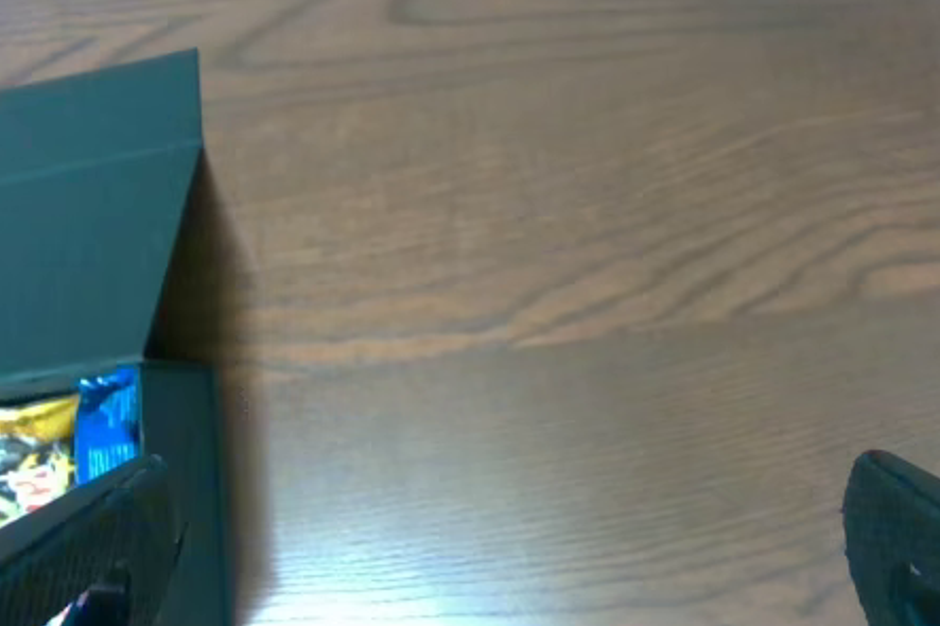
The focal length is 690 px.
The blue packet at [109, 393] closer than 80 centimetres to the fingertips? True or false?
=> True.
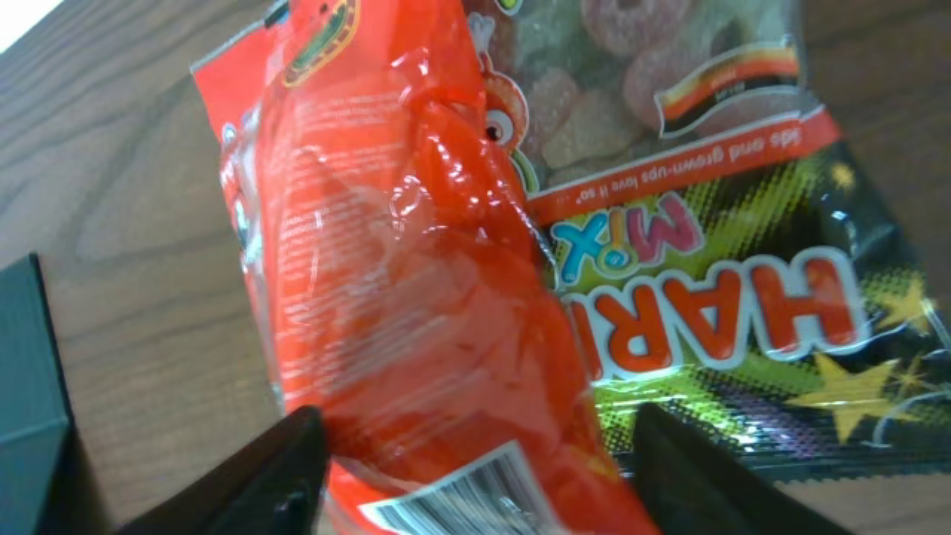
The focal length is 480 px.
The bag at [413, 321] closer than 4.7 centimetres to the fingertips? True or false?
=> True.
